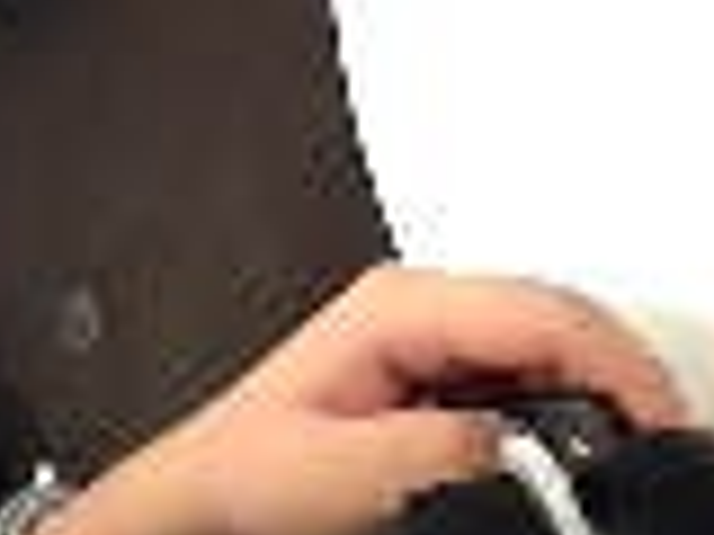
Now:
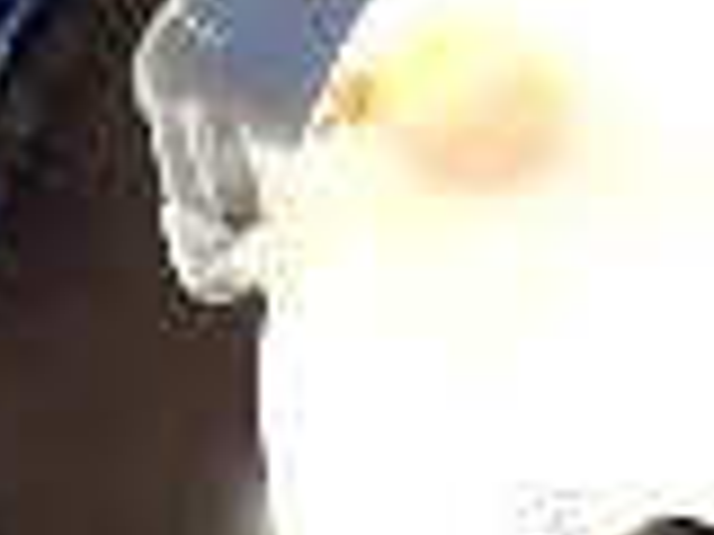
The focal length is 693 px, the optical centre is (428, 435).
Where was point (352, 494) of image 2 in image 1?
out of view
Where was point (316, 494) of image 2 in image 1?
out of view
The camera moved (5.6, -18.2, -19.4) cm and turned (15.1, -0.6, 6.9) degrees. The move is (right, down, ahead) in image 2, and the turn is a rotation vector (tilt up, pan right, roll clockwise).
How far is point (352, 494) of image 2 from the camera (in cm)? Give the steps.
Same point in image 1: out of view, so can't triangulate
Estimated depth ≈ 47.9 cm
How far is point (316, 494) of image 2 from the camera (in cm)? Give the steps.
Same point in image 1: out of view, so can't triangulate
Estimated depth ≈ 49.8 cm
